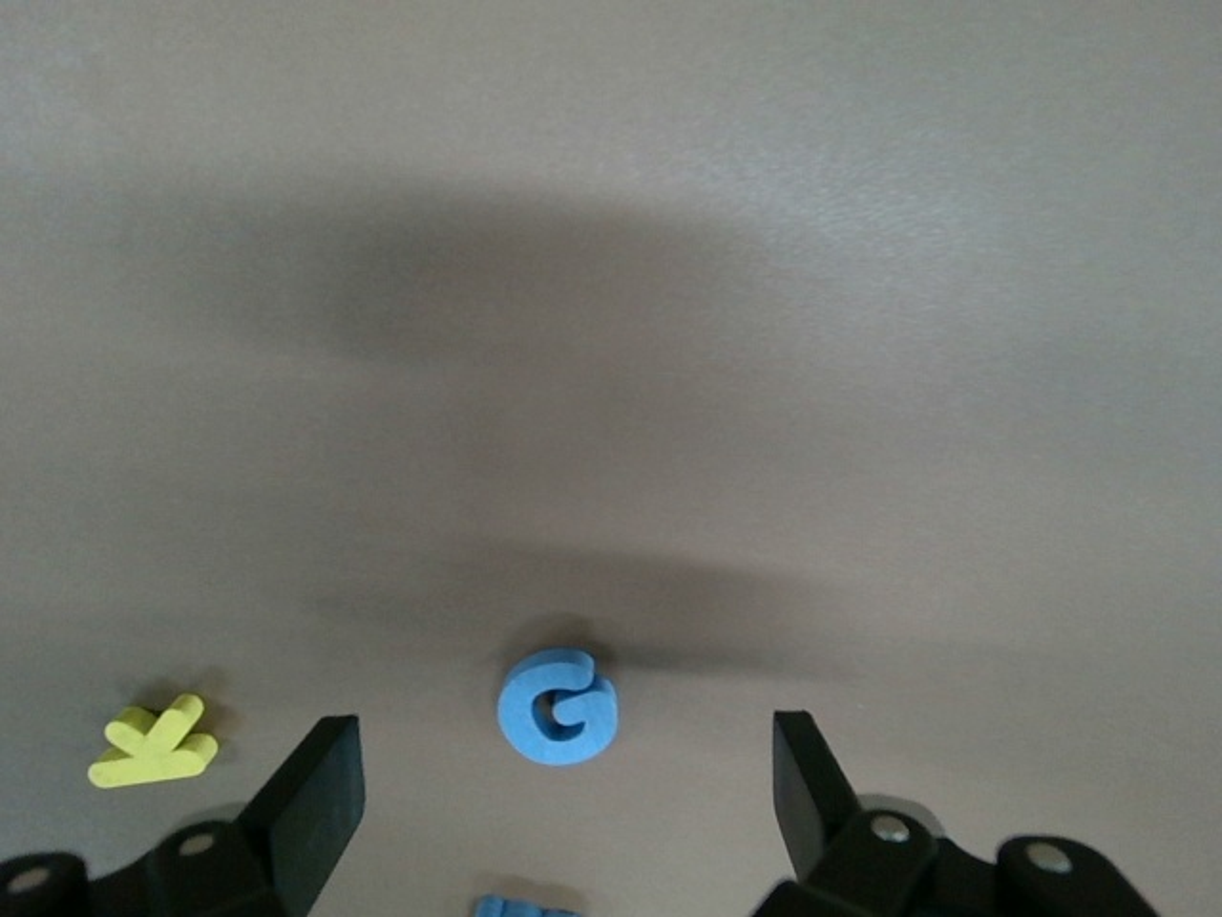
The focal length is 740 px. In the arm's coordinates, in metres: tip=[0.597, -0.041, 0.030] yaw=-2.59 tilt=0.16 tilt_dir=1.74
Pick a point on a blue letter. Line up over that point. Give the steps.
Blue letter: at (556, 707)
Spot straight below the gripper: (579, 659)
Gap right in the image ≈ -0.007 m
Gap up in the image ≈ -0.013 m
Image right, in the arm's axes = (cos(yaw), sin(yaw)) = (cos(-2.59), sin(-2.59)) = (-0.852, -0.524)
Image up, in the arm's axes = (-sin(yaw), cos(yaw)) = (0.524, -0.852)
Move = gap right × image right + gap up × image up = -0.007 × (-0.852, -0.524) + (-0.013) × (0.524, -0.852) = (-0.001, 0.015) m
Target = tip + move = (0.597, -0.041) + (-0.001, 0.015) = (0.596, -0.026) m
Distance to move = √((-0.001)² + 0.015²) = 0.015 m
Lined up to begin with (within 0.02 m)? 0.015 < 0.02, so yes
